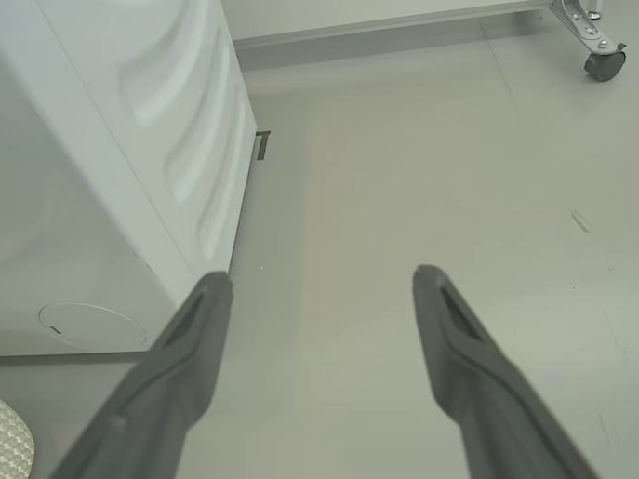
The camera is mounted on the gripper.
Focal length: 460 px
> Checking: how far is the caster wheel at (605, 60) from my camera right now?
That's 29.4 in.
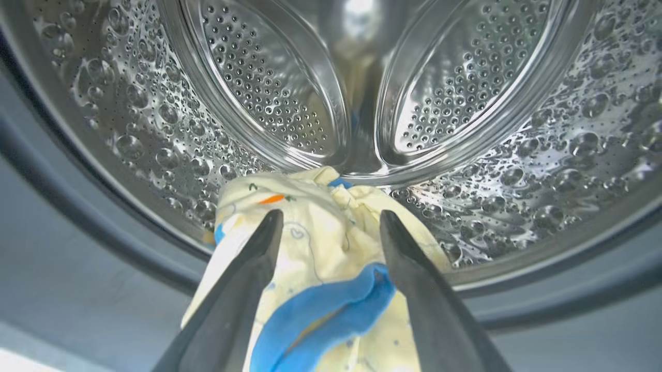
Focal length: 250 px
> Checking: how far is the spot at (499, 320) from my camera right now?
That's 5.4 in.
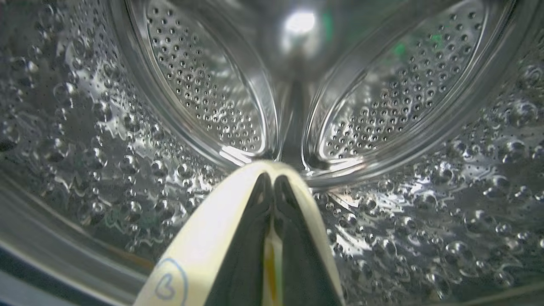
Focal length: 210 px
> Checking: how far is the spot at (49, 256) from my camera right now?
That's 5.2 in.
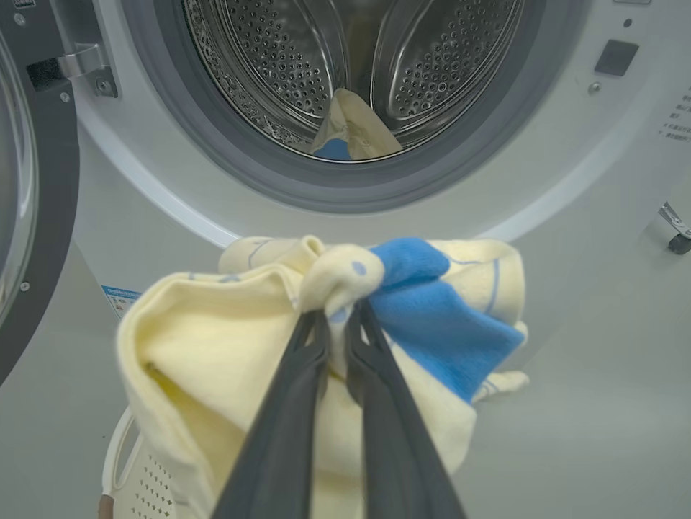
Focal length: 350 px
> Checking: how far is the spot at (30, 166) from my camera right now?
That's 6.6 in.
